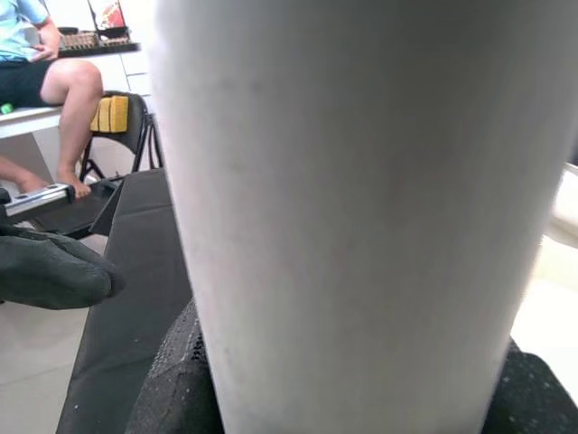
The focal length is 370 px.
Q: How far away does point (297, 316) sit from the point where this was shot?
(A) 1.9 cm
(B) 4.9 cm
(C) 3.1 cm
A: (B) 4.9 cm
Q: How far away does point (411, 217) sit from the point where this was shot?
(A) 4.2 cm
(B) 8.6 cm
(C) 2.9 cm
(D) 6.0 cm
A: (A) 4.2 cm
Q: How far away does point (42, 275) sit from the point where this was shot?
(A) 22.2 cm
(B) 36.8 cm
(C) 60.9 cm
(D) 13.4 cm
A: (D) 13.4 cm
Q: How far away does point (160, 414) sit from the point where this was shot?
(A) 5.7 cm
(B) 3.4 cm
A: (A) 5.7 cm
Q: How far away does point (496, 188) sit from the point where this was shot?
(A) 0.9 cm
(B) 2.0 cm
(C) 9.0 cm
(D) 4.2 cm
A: (D) 4.2 cm
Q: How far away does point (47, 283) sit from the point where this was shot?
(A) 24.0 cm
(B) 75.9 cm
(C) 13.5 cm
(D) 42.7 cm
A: (C) 13.5 cm
